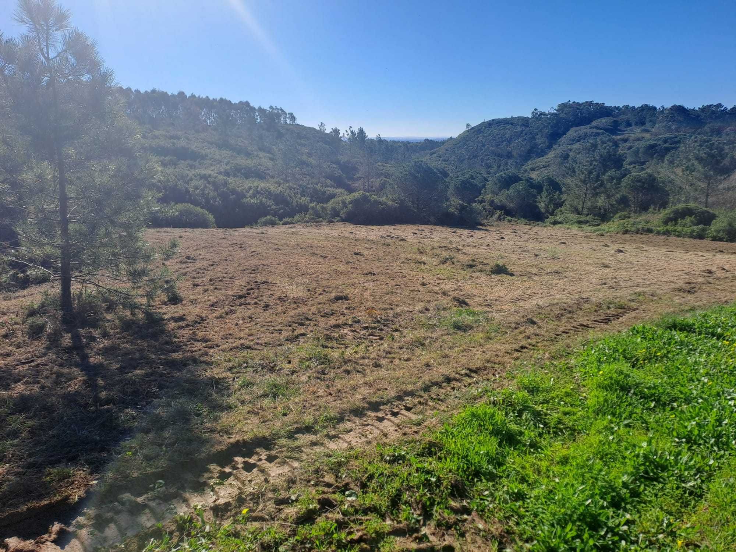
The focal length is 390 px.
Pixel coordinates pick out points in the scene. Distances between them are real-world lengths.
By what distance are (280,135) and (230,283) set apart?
63607mm

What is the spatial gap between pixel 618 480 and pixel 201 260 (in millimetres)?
12784

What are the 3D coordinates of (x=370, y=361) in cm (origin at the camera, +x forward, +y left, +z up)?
(602, -4, -132)

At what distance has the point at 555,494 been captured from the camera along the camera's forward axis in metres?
2.99

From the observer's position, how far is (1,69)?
5.84 m

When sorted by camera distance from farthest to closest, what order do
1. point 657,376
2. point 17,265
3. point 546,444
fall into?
point 17,265, point 657,376, point 546,444

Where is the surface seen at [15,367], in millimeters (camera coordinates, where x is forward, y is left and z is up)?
(5348, 4836, -1255)

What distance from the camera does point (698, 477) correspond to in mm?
3082

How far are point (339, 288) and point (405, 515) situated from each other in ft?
24.9

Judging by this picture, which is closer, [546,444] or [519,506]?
[519,506]

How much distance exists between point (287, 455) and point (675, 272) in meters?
13.6

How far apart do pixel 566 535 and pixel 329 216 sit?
2926 cm

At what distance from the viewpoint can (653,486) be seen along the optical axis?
3.08 metres

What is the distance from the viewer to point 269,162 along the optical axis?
51406 millimetres

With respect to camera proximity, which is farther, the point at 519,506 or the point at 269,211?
the point at 269,211

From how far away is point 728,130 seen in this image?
224ft

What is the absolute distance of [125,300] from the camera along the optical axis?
7.21m

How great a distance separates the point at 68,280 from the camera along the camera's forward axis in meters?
7.27

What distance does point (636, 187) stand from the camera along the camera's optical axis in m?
33.0

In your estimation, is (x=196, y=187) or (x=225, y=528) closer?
(x=225, y=528)

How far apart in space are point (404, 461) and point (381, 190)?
135 feet

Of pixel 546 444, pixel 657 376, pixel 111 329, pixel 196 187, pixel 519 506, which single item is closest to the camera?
pixel 519 506

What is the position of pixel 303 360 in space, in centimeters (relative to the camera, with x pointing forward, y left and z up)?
(595, 99, -130)
